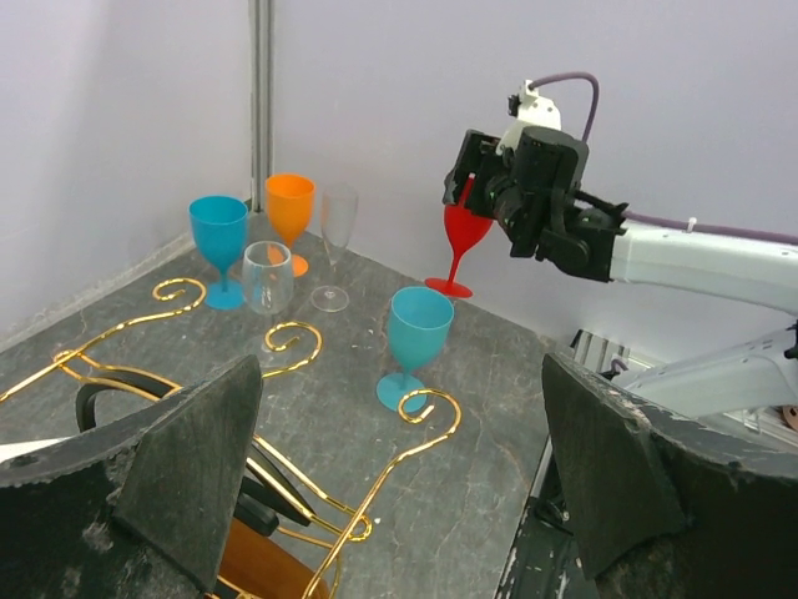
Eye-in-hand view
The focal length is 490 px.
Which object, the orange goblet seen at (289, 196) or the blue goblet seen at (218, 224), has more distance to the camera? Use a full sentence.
Between the orange goblet seen at (289, 196) and the blue goblet seen at (218, 224), the object deeper in the scene is the orange goblet.
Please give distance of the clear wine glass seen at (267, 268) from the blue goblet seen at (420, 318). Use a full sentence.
The 3D distance between the clear wine glass seen at (267, 268) and the blue goblet seen at (420, 318) comes to 20.9 cm.
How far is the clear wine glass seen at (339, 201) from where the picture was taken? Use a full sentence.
In camera coordinates, the clear wine glass seen at (339, 201) has a depth of 72.8 cm.
